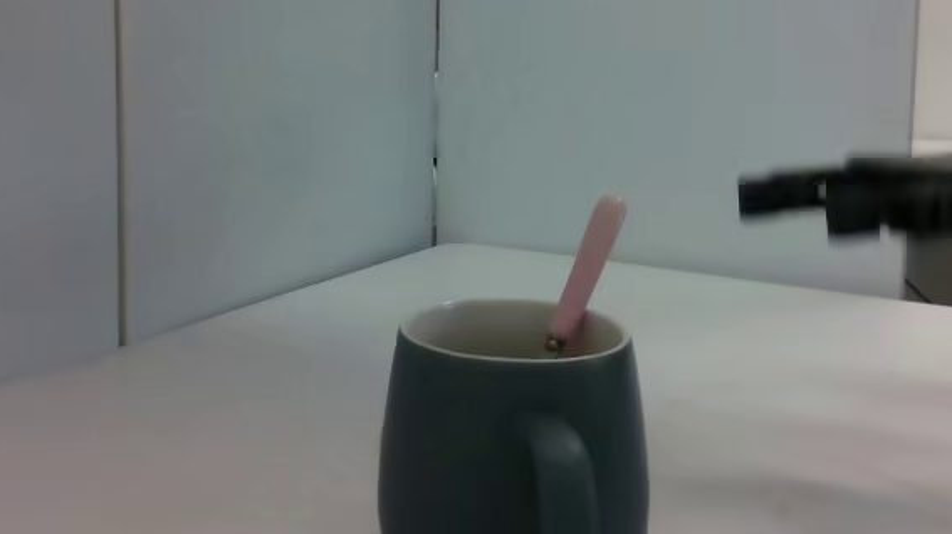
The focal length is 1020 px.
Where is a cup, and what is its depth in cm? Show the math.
Position in the image: (509, 420)
Edges: (387, 417), (642, 417)
Size in the image = 642 - 387 = 255 px
Actual size ≈ 8.1 cm
Distance = focal length × actual size / size in the image = 1020 × 8.1 / 255 = 32.4 cm
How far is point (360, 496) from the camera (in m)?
0.43
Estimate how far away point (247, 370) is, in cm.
59.9
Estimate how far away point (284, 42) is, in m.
0.76
